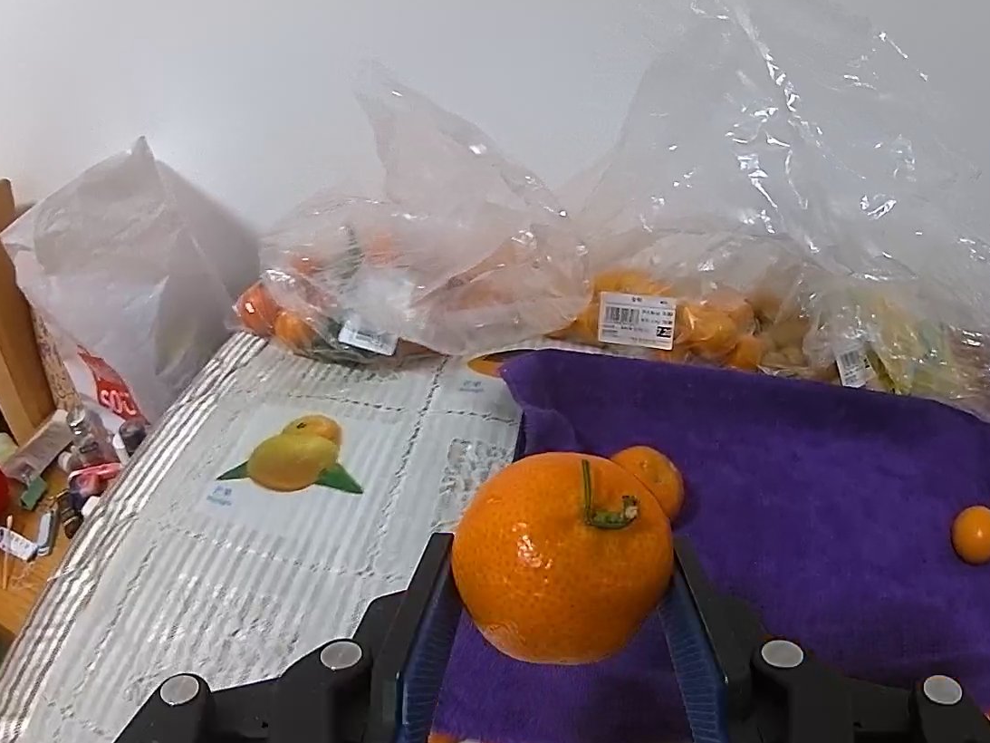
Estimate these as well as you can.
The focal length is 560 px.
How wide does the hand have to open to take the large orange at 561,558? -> 4.1 centimetres.
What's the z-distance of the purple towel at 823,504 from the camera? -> 29.7 centimetres.
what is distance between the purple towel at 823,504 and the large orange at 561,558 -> 25.8 centimetres.
